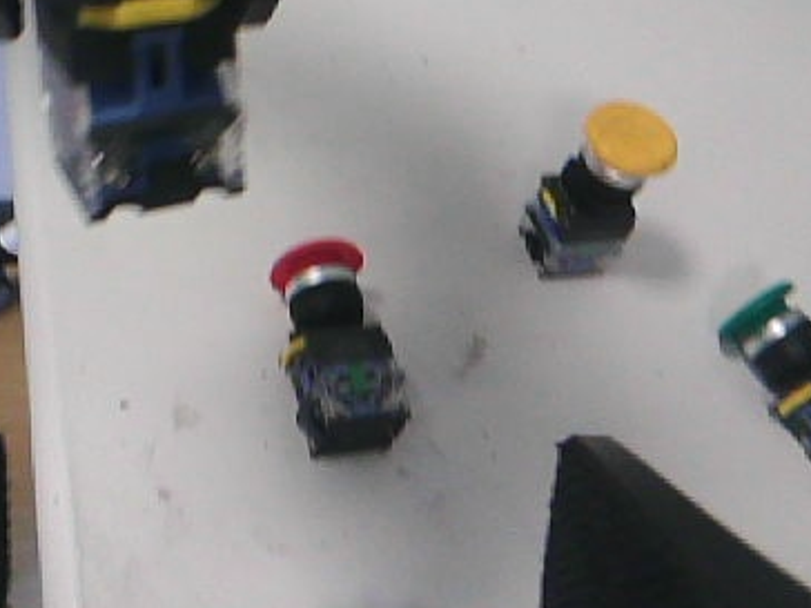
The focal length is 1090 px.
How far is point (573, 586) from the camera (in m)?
0.108
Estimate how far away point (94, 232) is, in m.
0.467
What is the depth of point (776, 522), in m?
0.445
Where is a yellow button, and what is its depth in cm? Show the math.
Pixel: (629, 136)
Endpoints: (587, 140), (676, 140)
Span in pixels = 676 - 587 = 89 px
Real span ≈ 3.7 cm
Depth = focal length * real span / span in pixels = 1090 * 3.7 / 89 = 45.3 cm
